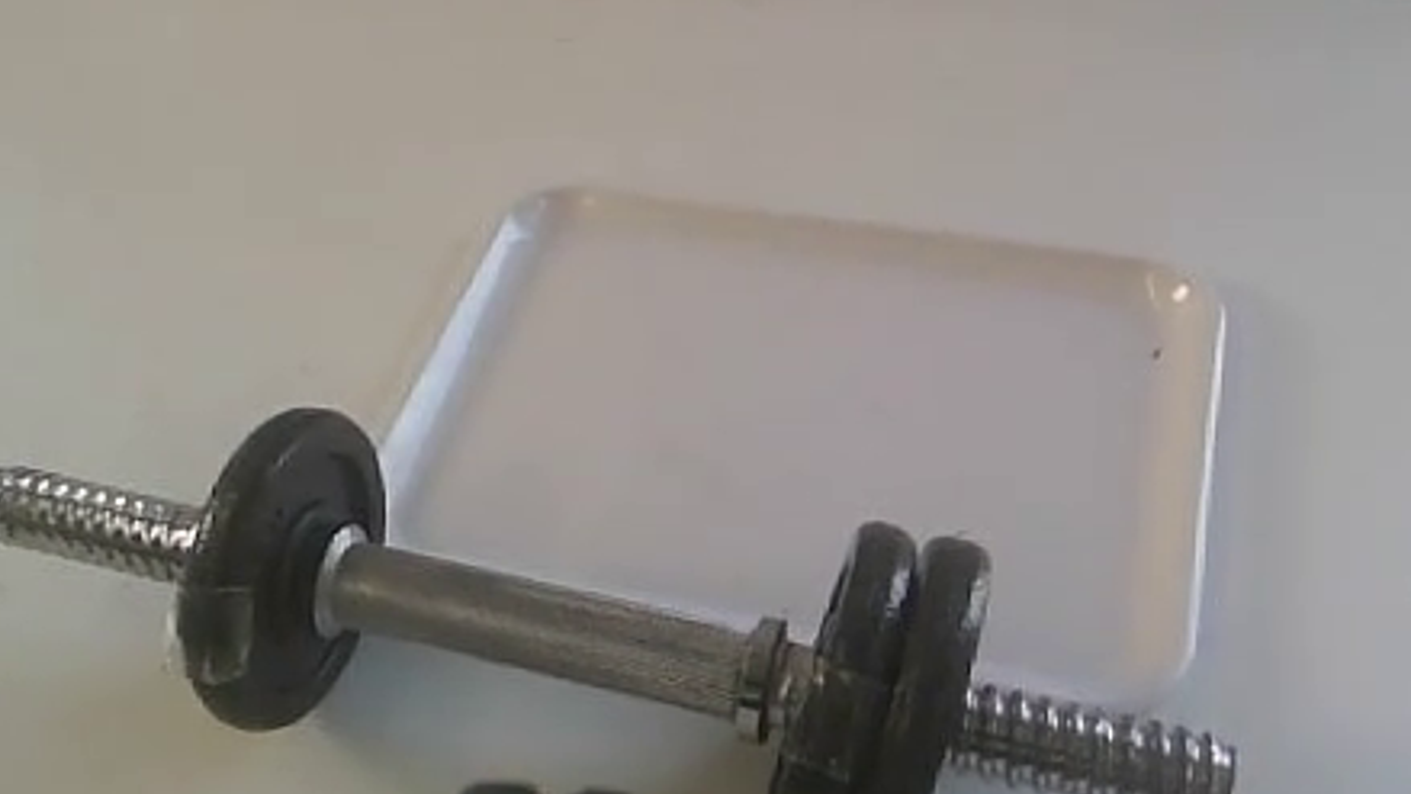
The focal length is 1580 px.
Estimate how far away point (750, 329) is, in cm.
55.9
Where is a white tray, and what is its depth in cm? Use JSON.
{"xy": [663, 406], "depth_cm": 54.0}
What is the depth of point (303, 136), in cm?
67.2
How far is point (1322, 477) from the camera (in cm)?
48.7
